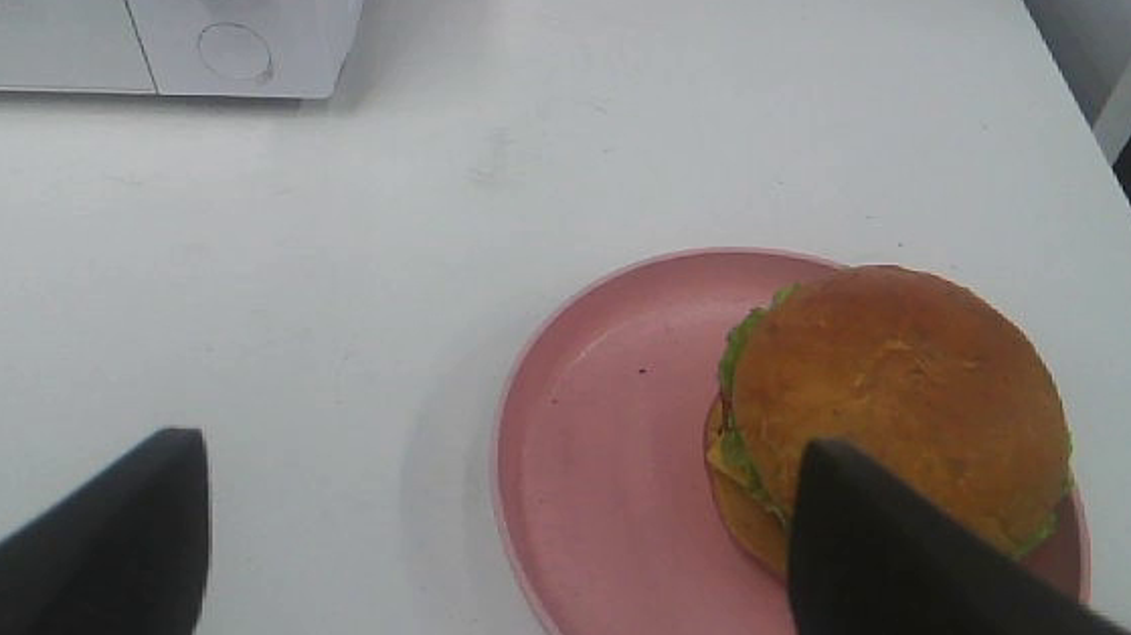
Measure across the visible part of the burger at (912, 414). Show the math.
Physical size ≈ 12.1 cm
Endpoints: (704, 432), (1061, 402)
Apparent size = √((1061 − 704)² + (432 − 402)²) = 358 px
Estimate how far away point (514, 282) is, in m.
0.464
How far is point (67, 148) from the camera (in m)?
0.531
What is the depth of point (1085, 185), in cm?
50.1
